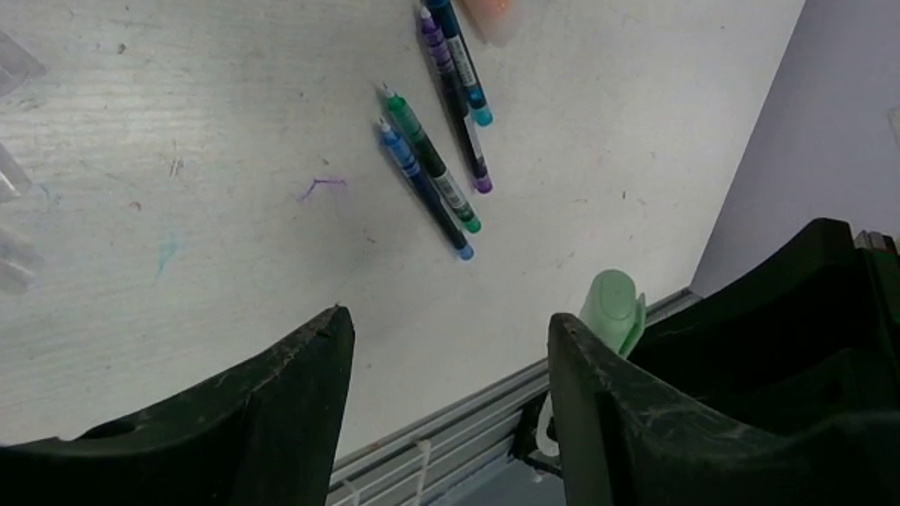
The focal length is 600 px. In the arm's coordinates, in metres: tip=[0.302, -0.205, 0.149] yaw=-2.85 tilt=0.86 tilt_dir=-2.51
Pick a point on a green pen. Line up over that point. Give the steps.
Green pen: pixel (398, 107)
Going straight down, the gripper lands at: (195, 158)
Offset right in the picture ≈ 0.093 m
Offset up in the picture ≈ -0.005 m (measured in the arm's xy plane; from this camera angle, the point appears above the landing spot)
Picture right, in the arm's axes = (cos(yaw), sin(yaw)) = (cos(-2.85), sin(-2.85)) = (-0.958, -0.287)
Picture up, in the arm's axes = (-sin(yaw), cos(yaw)) = (0.287, -0.958)
Move = offset right · picture right + offset up · picture up = 0.093 · (-0.958, -0.287) + (-0.005) · (0.287, -0.958) = (-0.091, -0.022) m
New position = tip + move = (0.302, -0.205) + (-0.091, -0.022) = (0.211, -0.227) m
Length of the move = √((-0.091)² + (-0.022)²) = 0.094 m
Lined up before moving (within 0.02 m)? 0.094 ≥ 0.02, so no
